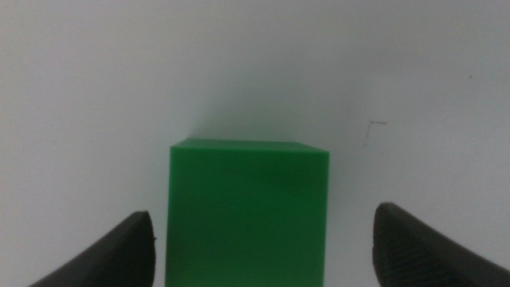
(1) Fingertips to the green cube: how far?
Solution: about 1.1 centimeters
